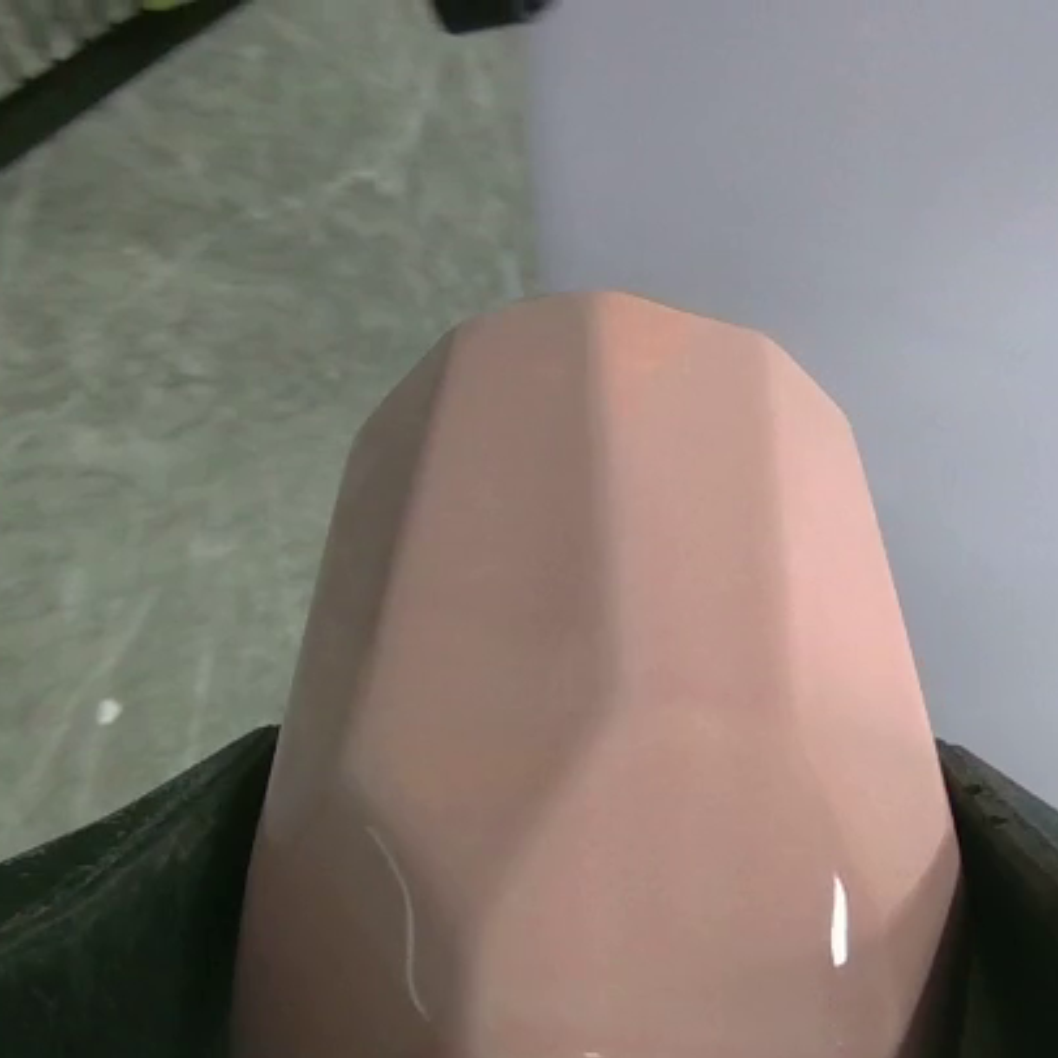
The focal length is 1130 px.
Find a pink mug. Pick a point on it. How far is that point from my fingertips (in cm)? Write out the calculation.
Where the fingertips would meet: pixel (620, 764), depth: about 14.9 cm
Pink mug: pixel (598, 1004), depth: about 8.4 cm
Ahead = object depth - fingertip depth = 8.4 - 14.9 = -6.5 cm
Right of the fingertips: about 0.1 cm
Down from the fingertips: about 1.0 cm
Straight-line distance = sqrt(ahead^2 + right^2 + down^2) = sqrt((-6.5)^2 + 0.1^2 + 1.0^2) = 6.6 cm
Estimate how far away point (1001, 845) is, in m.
0.11
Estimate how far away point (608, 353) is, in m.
0.14
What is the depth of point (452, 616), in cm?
10.7
